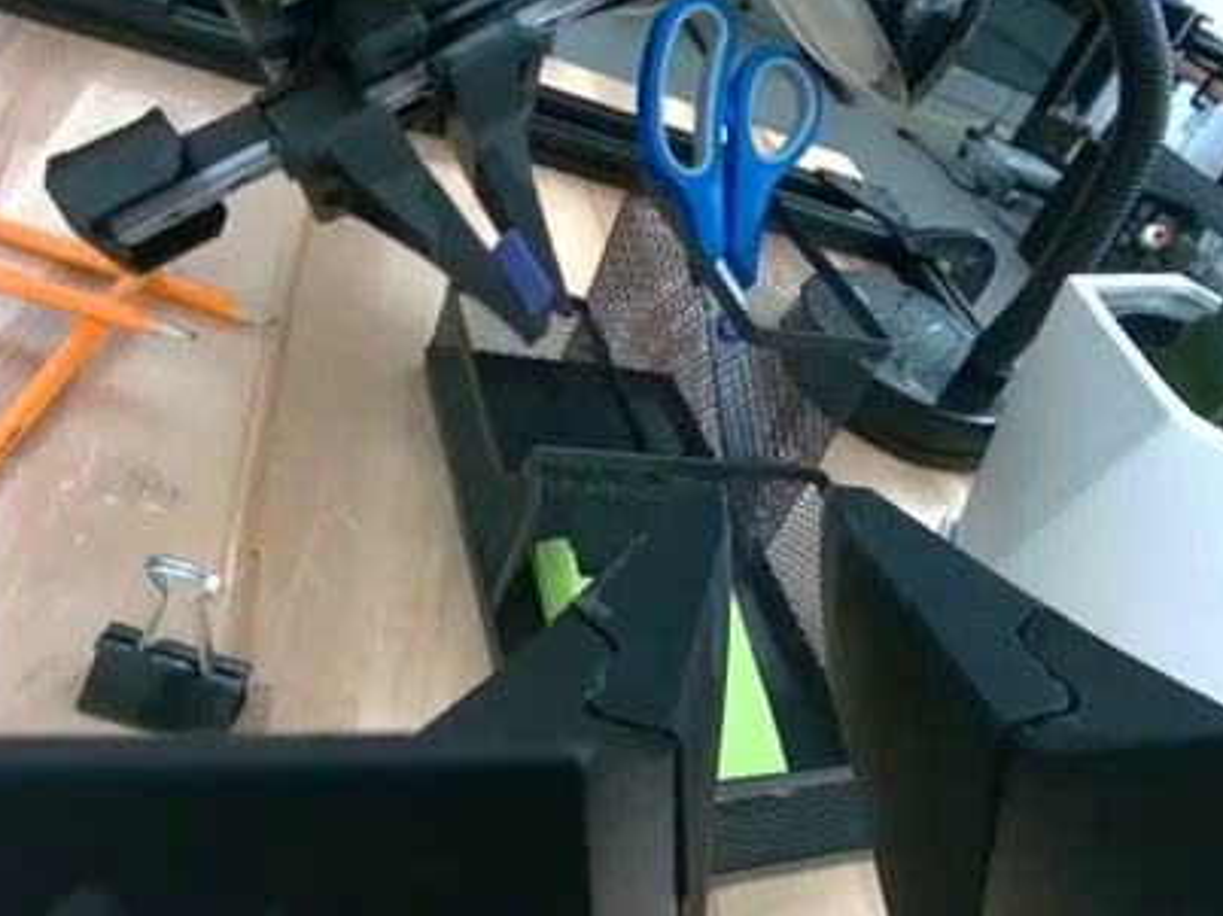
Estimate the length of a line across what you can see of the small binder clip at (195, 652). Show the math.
True span ≈ 3.2 cm
Opposite edges: (109, 627), (252, 670)
Apparent span = √((252 − 109)² + (670 − 627)²) = 149 px
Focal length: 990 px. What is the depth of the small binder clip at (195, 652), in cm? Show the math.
Depth = focal length × true span / apparent span = 990 × 3.2 / 149 = 21.3 cm
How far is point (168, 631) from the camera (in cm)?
24.2
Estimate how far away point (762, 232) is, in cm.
35.4
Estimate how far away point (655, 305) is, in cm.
34.0
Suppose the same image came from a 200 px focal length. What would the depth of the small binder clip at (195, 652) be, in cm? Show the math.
Depth = focal length × true span / apparent span = 200 × 3.2 / 149 = 4.3 cm
